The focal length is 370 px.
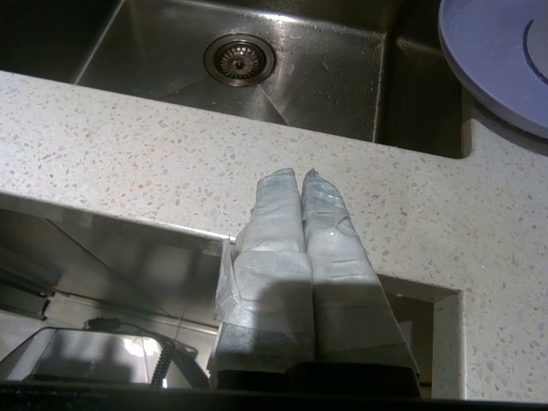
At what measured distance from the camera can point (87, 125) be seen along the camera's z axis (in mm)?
262

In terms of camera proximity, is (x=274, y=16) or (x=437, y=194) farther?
(x=274, y=16)

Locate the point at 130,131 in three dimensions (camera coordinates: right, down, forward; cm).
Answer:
(-10.4, -5.4, 26.2)

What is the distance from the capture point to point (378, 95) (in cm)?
58.0

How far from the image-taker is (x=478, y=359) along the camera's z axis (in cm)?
20.7

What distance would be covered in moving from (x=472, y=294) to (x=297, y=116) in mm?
394

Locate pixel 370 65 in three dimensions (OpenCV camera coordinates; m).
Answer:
(0.158, -0.229, 0.607)

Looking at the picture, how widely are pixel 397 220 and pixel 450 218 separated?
36 mm

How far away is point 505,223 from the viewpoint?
9.73 inches

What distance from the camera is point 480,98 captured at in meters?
0.271

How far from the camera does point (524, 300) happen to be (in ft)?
0.737

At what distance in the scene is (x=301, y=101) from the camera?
22.55 inches

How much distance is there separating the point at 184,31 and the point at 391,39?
35.9 centimetres

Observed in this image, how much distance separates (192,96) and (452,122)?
38.9 cm

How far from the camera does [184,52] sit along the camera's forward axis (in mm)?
619

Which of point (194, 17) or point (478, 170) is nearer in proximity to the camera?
point (478, 170)

